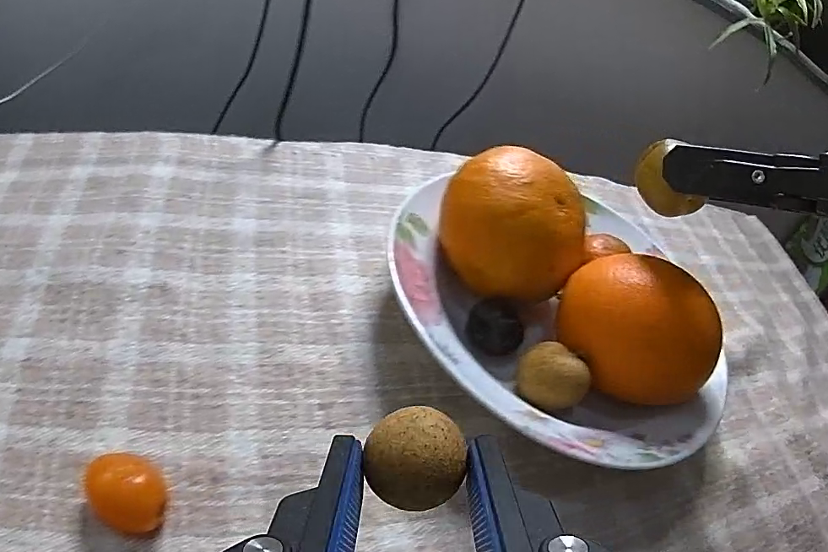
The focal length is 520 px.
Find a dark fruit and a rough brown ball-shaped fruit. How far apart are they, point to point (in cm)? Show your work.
Dark fruit: pixel (495, 325), depth ~ 21.2 cm
Rough brown ball-shaped fruit: pixel (414, 457), depth ~ 11.0 cm
Difference across the image ~ 4.3 cm
Depth difference = 21.2 - 11.0 = 10.2 cm
Straight-line distance = sqrt(difference across the image**2 + depth difference**2) = sqrt(4.3**2 + 10.2**2) = 11.1 cm
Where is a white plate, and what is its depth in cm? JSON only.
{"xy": [418, 271], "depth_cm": 21.8}
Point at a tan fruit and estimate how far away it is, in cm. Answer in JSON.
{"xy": [553, 373], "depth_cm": 19.5}
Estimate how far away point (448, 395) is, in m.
0.212
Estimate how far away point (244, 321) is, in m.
0.206
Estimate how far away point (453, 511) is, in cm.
17.7
